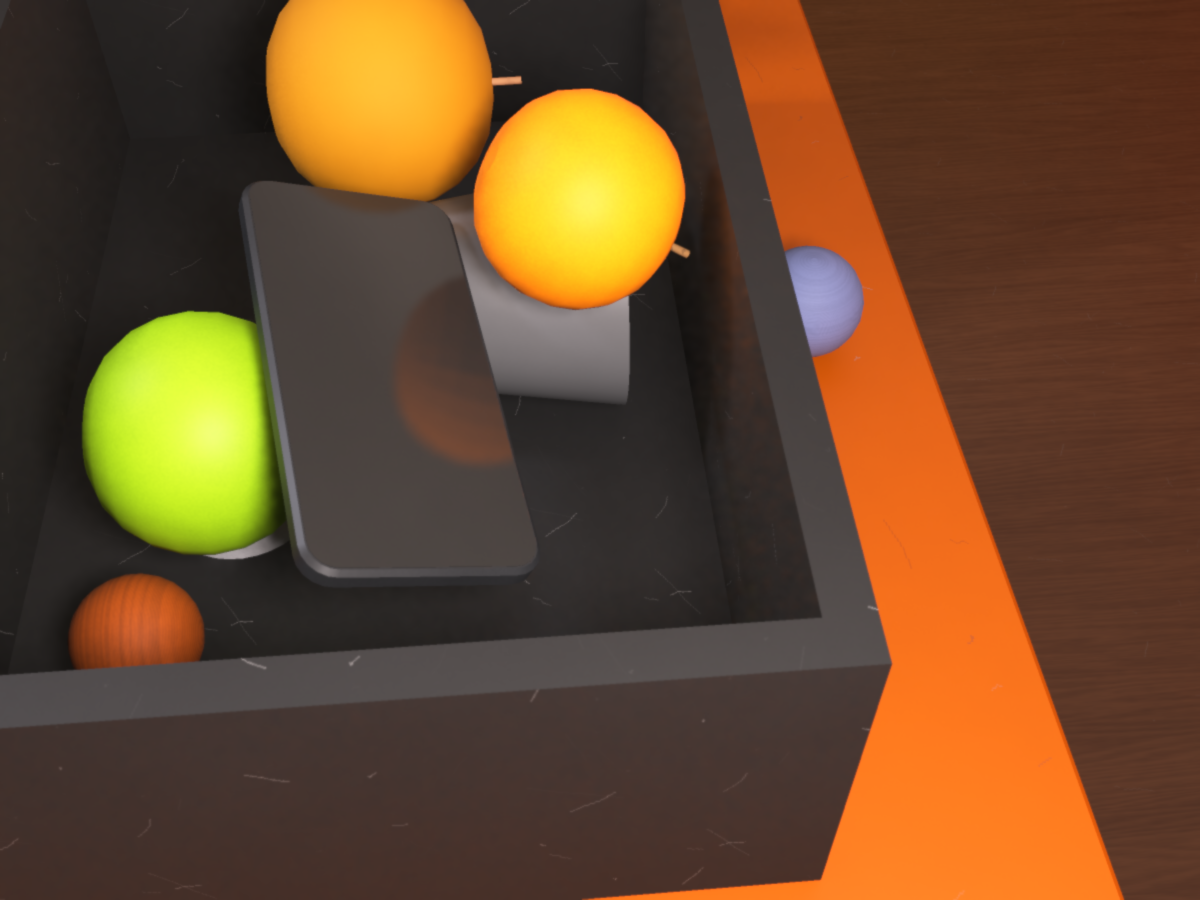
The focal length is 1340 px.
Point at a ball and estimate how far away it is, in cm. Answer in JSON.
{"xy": [135, 625], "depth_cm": 39.5}
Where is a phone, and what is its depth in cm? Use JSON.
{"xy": [381, 393], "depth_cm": 38.6}
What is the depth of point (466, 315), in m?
0.420
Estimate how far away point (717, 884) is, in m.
0.383
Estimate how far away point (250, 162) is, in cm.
59.6
